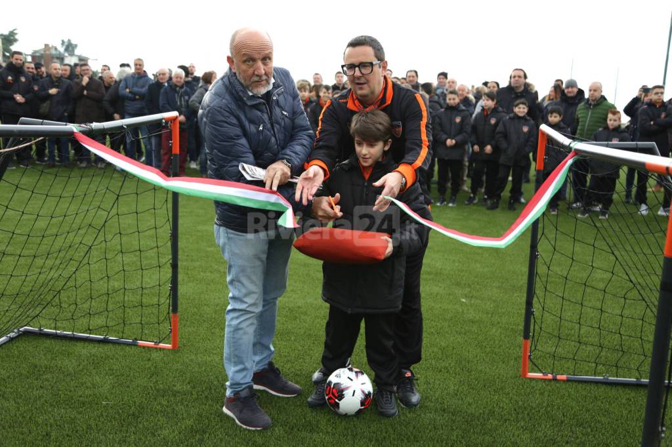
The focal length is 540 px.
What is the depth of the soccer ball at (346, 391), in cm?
300.2
